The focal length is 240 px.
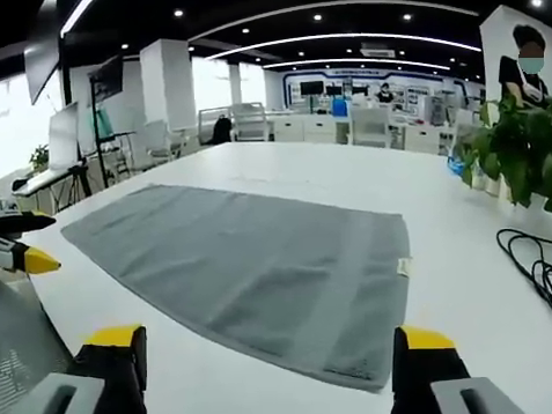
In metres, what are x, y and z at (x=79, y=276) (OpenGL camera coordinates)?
(-0.316, -0.108, -0.289)

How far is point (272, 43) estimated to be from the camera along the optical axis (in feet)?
16.21

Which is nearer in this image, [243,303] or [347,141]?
[243,303]

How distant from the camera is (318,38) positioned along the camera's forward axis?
4949 millimetres

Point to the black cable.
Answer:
[551, 270]

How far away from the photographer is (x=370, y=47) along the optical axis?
4.91m

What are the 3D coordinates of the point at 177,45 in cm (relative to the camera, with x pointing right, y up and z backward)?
(-191.6, 330.7, -388.5)

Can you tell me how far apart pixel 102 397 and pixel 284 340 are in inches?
7.49

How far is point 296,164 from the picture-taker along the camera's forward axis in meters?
0.79

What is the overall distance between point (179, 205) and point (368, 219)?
401 millimetres

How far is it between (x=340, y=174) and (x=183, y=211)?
43.1 cm

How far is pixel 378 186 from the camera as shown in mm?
572

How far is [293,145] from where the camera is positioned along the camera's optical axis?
1.16 meters

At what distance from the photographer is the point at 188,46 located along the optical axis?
4.41m

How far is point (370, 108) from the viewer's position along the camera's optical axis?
7.973ft

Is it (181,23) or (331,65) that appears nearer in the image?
(181,23)

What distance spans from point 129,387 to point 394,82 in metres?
7.33

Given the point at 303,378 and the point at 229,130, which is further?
the point at 229,130
